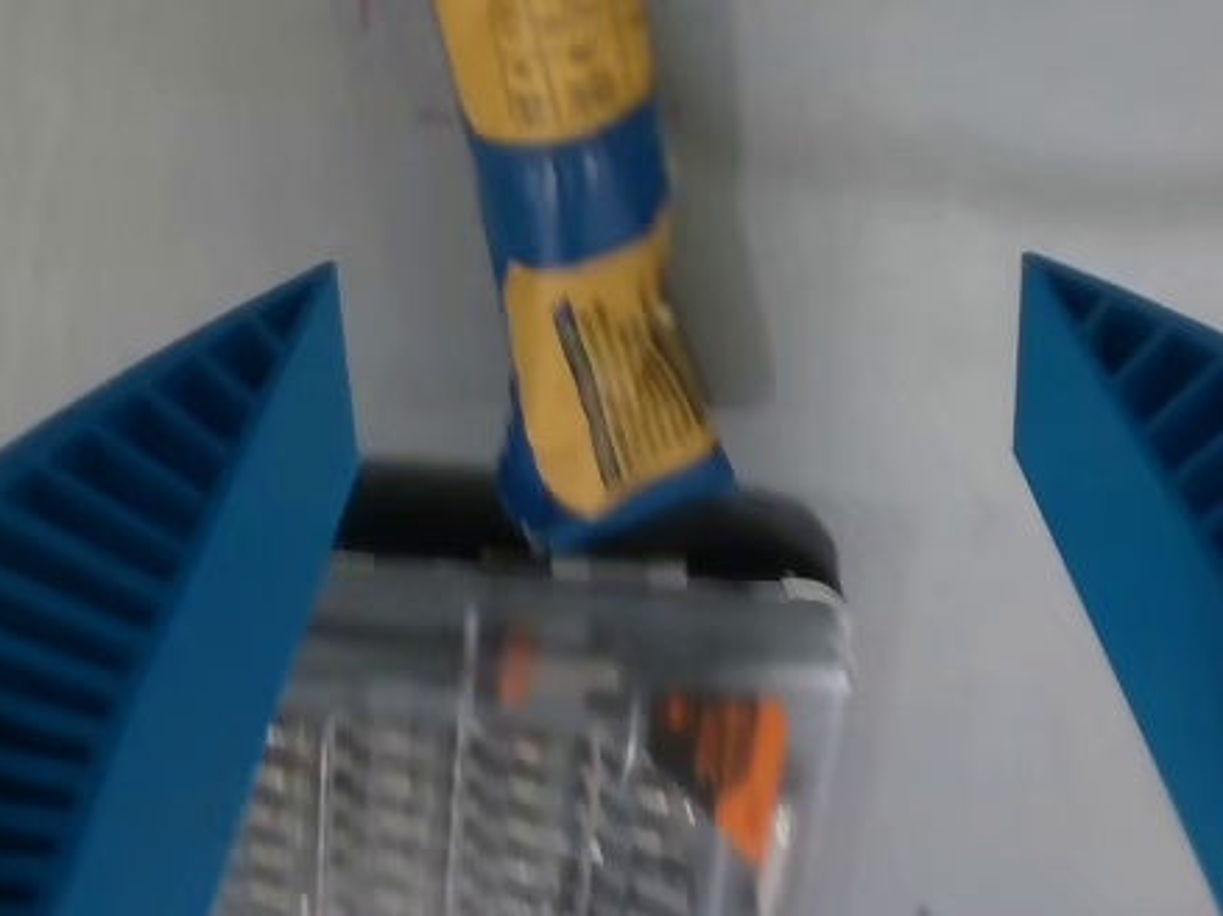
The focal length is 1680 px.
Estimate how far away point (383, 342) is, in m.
0.311
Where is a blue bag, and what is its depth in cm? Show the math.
Position in the image: (548, 74)
Endpoints: (455, 86), (650, 51)
Size in pixels = sqrt((650 - 455)**2 + (86 - 51)**2) = 198 px
Actual size ~ 3.1 cm
Distance = focal length * actual size / size in pixels = 1680 * 3.1 / 198 = 26.3 cm
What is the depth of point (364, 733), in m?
0.324
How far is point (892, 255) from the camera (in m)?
0.305
